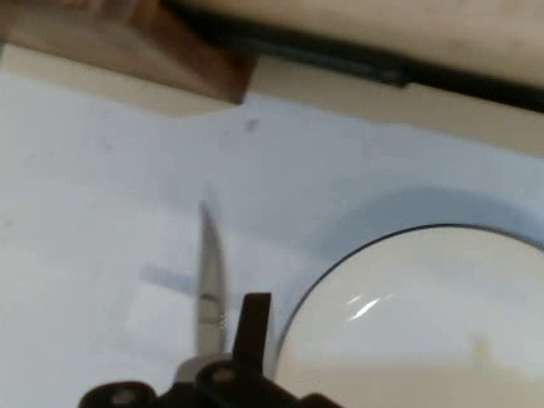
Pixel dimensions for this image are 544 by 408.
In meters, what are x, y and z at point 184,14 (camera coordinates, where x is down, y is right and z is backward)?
(-0.093, -0.042, -0.375)

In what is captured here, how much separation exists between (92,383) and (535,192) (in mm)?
272

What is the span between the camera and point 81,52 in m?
0.449

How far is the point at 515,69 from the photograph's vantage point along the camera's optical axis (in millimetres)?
323

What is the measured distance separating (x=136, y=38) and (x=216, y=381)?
0.828ft

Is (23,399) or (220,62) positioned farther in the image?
(23,399)

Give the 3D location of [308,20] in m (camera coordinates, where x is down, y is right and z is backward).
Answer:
(-0.083, 0.016, -0.344)

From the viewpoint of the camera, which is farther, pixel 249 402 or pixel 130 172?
pixel 130 172

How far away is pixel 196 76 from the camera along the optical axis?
0.407 metres

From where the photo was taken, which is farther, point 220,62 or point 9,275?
point 9,275

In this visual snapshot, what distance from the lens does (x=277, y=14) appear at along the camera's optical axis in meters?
0.348

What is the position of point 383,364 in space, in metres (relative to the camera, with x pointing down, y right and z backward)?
(0.083, 0.058, -0.400)

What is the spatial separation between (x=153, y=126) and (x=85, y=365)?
5.79 inches

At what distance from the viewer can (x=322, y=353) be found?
0.405 m

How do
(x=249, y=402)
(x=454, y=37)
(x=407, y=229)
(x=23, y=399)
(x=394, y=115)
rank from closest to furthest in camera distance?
1. (x=249, y=402)
2. (x=454, y=37)
3. (x=407, y=229)
4. (x=394, y=115)
5. (x=23, y=399)

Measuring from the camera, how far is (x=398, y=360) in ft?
1.308

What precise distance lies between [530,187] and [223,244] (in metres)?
0.173

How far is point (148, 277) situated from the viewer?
1.498ft

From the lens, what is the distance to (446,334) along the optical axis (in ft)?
1.290

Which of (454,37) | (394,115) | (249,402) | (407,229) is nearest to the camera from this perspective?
(249,402)

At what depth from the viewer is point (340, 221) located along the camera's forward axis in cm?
42.5

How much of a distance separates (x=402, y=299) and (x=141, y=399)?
0.956ft

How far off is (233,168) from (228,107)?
0.124 ft
